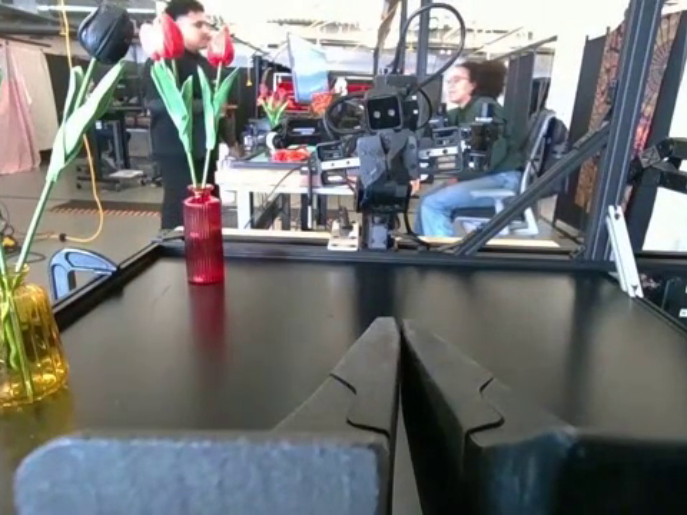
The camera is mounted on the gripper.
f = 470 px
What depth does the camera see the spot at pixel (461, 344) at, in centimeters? 49.7
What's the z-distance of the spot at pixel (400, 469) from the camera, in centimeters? 32.0
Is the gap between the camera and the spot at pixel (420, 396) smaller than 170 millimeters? Yes.
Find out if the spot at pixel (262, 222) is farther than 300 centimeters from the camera No.
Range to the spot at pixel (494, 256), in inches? 29.3
